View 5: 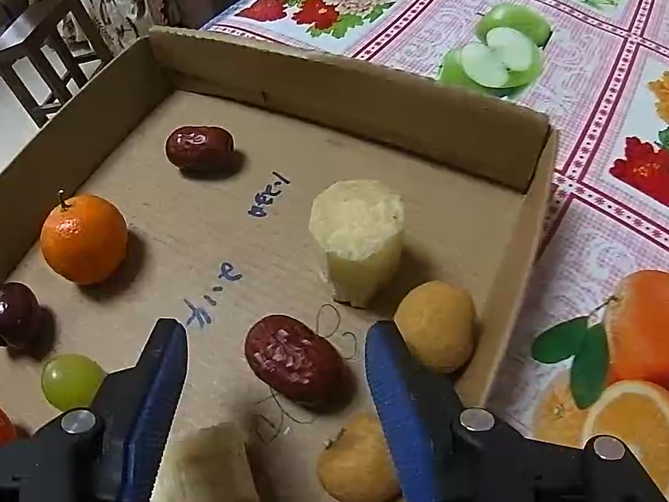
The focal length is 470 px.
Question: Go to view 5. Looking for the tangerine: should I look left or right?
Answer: left

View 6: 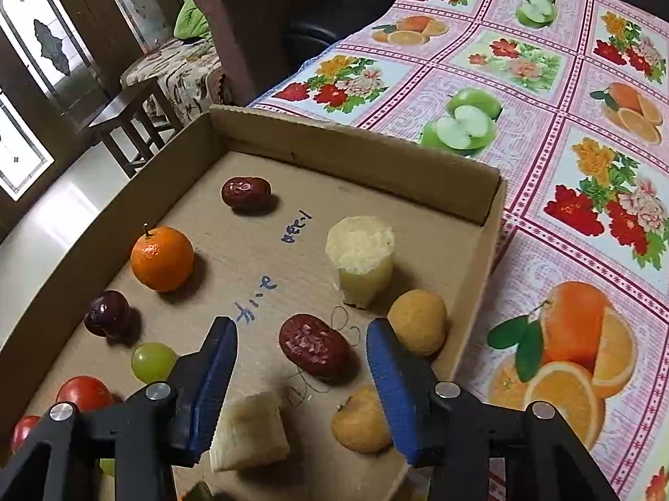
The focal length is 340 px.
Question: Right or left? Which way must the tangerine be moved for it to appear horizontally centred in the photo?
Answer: right

